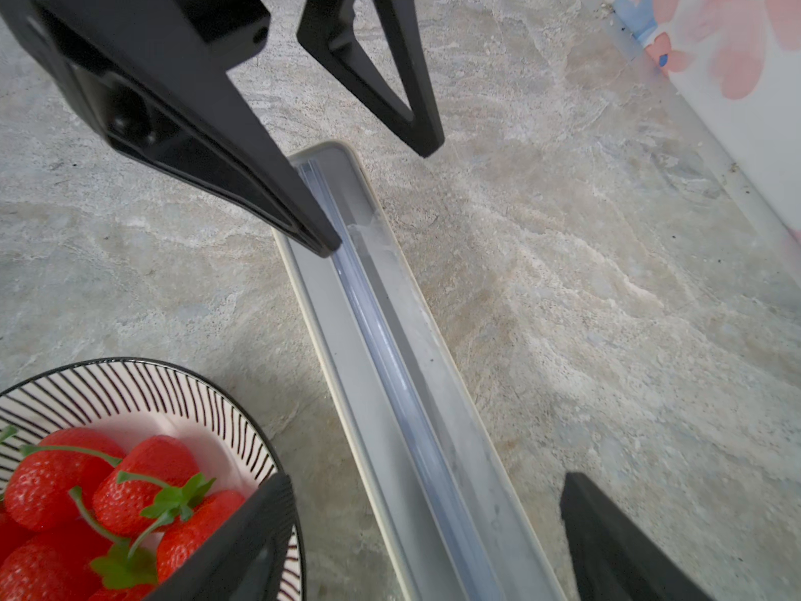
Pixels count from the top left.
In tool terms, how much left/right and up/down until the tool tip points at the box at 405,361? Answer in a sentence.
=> Slide 0.013 metres to the left and 0.004 metres up.
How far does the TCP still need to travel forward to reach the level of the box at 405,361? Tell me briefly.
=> Still 0.051 metres.
